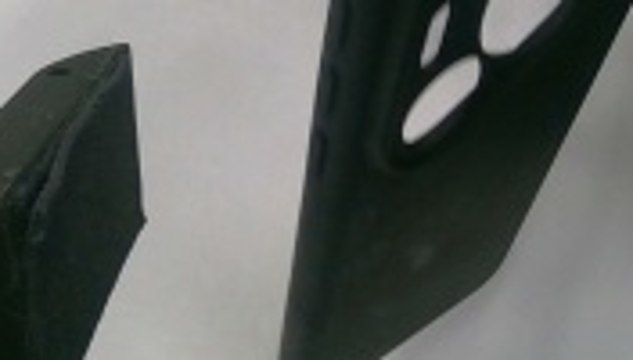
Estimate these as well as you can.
<question>Pixel <451, 203> or pixel <512, 27>: which one is nearer the camera?
A: pixel <451, 203>
B: pixel <512, 27></question>
<answer>A</answer>
<question>Pixel <66, 286> and pixel <465, 268>: which is further from the camera?
A: pixel <465, 268>
B: pixel <66, 286></question>
<answer>A</answer>
<question>Does the gap between the lens and pixel <196, 232> exceed 0.53 meters?
A: No
B: Yes</question>
<answer>A</answer>
<question>From the camera's point of view, is pixel <609, 282> or pixel <88, 257> farther away?
A: pixel <88, 257>
B: pixel <609, 282></question>
<answer>B</answer>
<question>dist pixel <196, 232> to pixel <88, 257>?
A: 0.457 meters
B: 0.161 meters
C: 0.095 meters
D: 0.271 meters</question>
<answer>B</answer>
